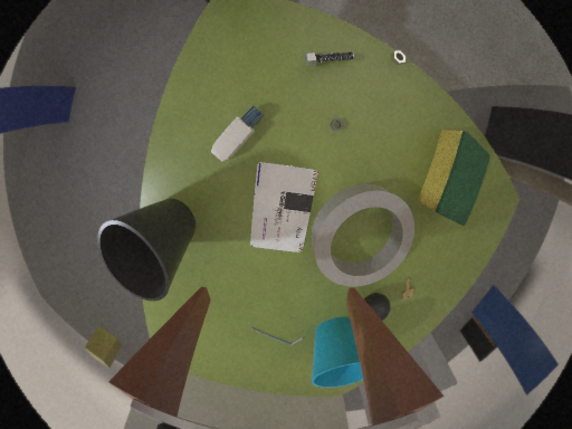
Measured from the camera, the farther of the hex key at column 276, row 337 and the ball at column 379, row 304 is the hex key.
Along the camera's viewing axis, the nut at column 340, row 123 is 15.3 cm out.
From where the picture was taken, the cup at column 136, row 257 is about 14.9 cm away.
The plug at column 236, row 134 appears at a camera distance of 14.6 cm.
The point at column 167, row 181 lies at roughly 17.2 cm from the camera.
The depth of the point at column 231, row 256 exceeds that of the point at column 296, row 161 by 3.6 cm.
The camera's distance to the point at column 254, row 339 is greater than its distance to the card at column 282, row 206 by 8.3 cm.
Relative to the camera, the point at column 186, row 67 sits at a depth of 13.1 cm.
